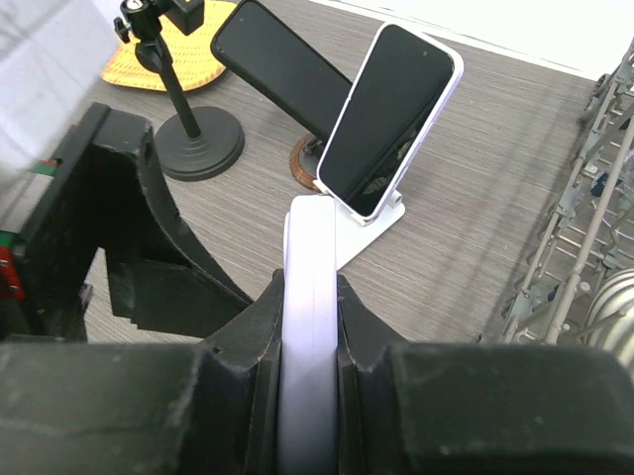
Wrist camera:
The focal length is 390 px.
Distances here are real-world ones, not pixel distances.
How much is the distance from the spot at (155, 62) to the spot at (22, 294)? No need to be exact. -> Approx. 319 millimeters.
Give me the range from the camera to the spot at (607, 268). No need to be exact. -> Approx. 325 millimeters.
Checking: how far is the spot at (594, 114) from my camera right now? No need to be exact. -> Approx. 430 millimeters.
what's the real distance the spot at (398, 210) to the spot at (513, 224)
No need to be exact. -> Approx. 118 millimeters.
